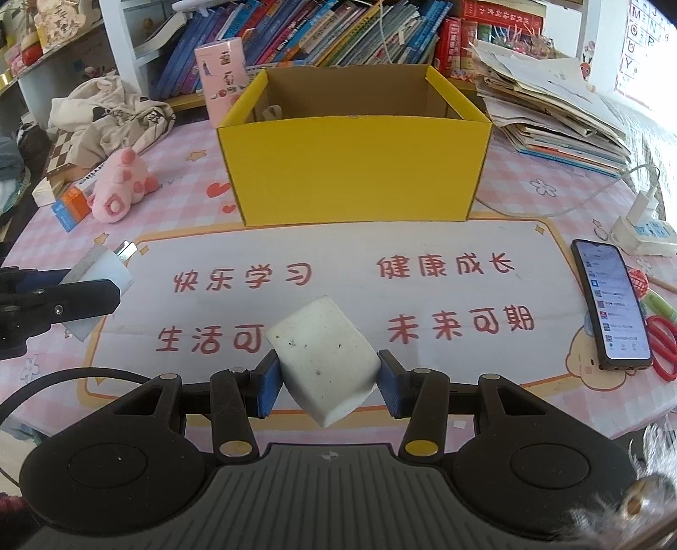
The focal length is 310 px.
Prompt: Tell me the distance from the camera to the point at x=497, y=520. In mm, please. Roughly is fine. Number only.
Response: 34

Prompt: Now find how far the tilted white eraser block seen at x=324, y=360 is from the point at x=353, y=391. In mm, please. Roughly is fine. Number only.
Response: 18

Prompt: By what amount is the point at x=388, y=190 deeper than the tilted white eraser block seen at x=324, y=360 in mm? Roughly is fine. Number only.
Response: 154

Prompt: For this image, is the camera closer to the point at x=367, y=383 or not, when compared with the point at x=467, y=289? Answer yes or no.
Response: yes

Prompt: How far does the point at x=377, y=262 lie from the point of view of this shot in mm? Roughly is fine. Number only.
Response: 288

